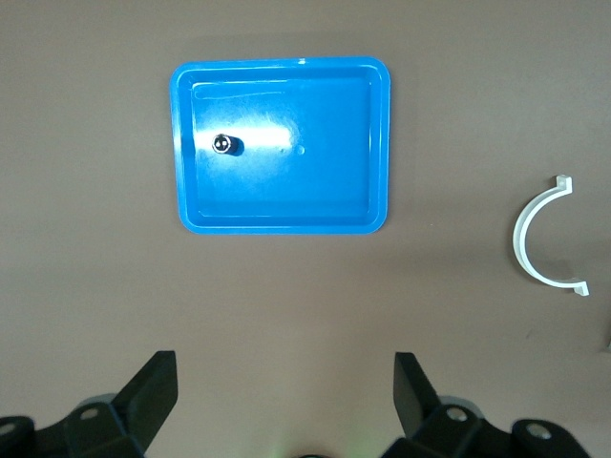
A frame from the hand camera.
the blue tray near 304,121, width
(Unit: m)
0.332
